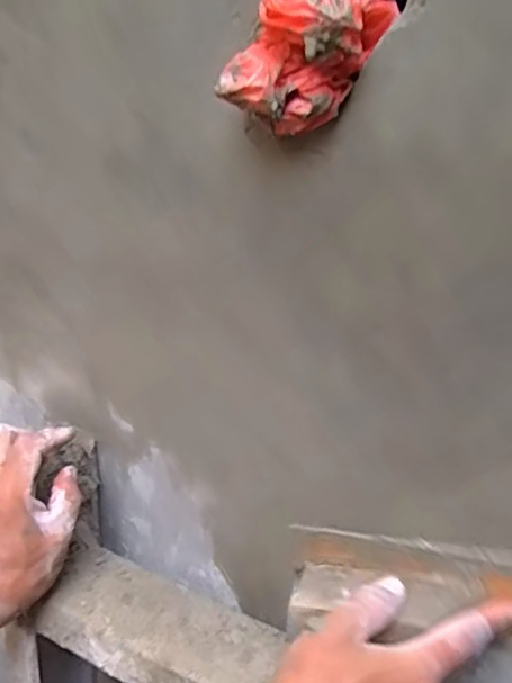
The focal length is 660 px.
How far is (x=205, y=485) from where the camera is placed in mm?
479

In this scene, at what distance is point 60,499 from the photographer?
475 millimetres

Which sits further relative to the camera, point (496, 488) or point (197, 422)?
point (197, 422)

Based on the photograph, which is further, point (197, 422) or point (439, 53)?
point (197, 422)

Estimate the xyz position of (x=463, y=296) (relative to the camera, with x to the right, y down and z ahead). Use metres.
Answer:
(0.101, -0.022, 0.330)

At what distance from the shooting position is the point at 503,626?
1.243 ft

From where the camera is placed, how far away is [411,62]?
30.0 cm

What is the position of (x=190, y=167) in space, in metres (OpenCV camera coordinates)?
(-0.037, -0.099, 0.380)

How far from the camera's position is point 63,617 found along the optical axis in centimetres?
47.8

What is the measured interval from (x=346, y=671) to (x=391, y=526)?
3.63 inches

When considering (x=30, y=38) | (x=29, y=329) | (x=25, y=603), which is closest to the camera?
(x=30, y=38)

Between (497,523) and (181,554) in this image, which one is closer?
(497,523)

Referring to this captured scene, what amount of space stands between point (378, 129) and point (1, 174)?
271 millimetres

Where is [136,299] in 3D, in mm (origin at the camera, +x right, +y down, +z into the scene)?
(-84, -29, 466)

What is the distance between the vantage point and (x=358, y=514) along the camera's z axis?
409mm

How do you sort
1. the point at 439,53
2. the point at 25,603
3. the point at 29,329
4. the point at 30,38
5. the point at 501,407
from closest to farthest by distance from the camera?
1. the point at 439,53
2. the point at 501,407
3. the point at 30,38
4. the point at 25,603
5. the point at 29,329

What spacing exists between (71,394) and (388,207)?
310 millimetres

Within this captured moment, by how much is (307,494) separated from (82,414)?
203 millimetres

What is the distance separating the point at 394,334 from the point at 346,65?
13.4 centimetres

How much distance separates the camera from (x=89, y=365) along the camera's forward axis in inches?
20.18

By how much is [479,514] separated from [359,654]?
103mm

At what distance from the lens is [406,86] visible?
1.001 ft

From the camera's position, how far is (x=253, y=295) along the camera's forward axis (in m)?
0.40
